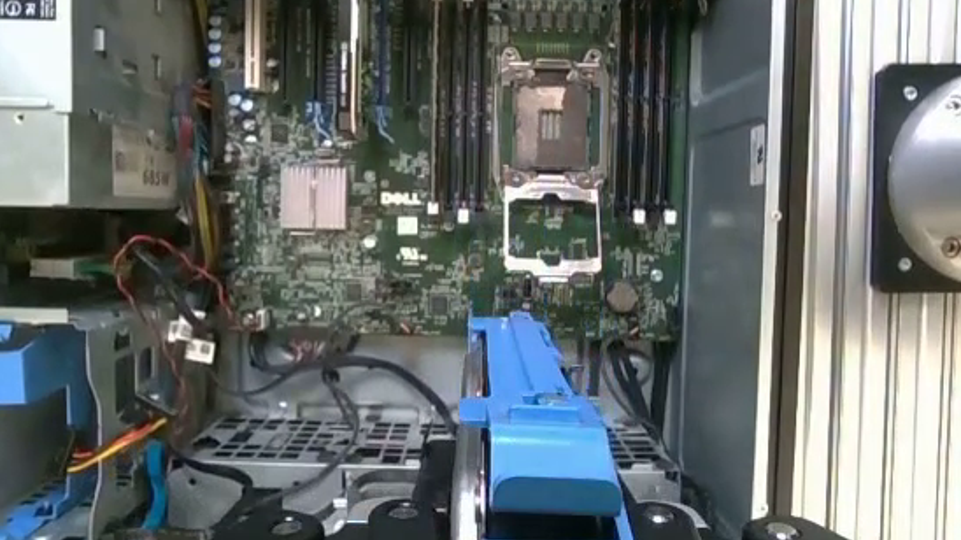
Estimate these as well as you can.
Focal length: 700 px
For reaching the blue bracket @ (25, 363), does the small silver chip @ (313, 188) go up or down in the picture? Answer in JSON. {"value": "down"}
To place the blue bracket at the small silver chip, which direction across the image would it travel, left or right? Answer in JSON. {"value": "right"}
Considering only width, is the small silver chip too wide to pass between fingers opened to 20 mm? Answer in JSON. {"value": true}
